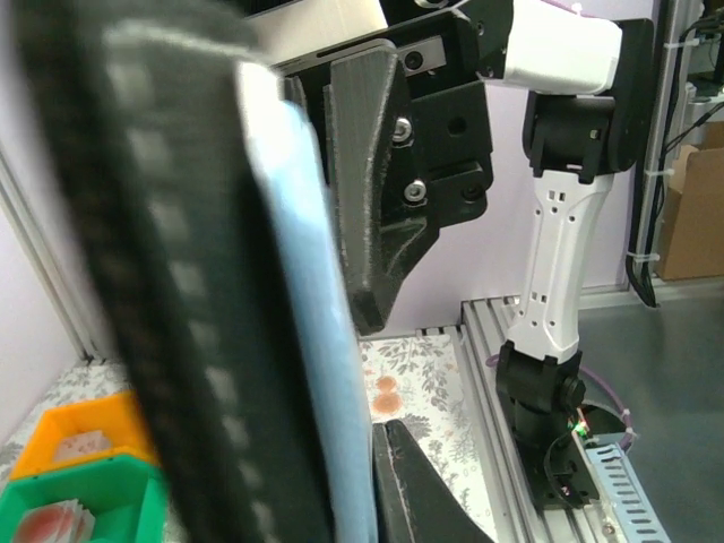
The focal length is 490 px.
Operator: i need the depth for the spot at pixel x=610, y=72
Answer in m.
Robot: The camera is 0.390 m from the spot at pixel x=610, y=72.
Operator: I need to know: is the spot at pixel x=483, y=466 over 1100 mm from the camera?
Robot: no
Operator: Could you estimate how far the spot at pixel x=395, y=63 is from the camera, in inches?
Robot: Depth: 5.3 in.
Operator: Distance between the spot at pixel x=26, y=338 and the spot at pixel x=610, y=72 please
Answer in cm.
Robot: 90.5 cm or so.
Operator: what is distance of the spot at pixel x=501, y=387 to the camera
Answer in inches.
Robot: About 22.2 in from the camera.
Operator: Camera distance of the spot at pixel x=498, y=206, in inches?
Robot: Somewhere near 31.7 in.
